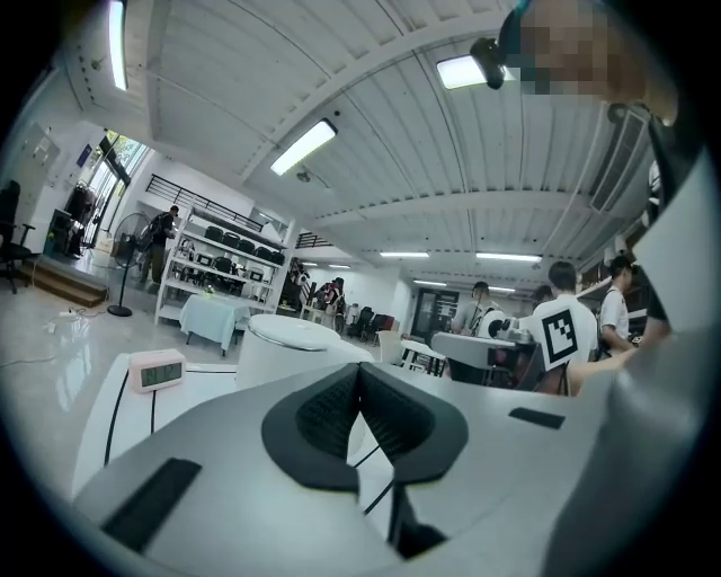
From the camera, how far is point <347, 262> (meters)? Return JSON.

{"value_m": 5.43}

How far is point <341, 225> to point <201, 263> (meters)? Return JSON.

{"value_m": 3.06}

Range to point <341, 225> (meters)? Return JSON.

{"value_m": 4.06}

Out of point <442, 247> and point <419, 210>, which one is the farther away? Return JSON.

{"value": "point <442, 247>"}

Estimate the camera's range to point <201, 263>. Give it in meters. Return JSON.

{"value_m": 2.14}

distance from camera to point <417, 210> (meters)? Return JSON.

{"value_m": 2.51}

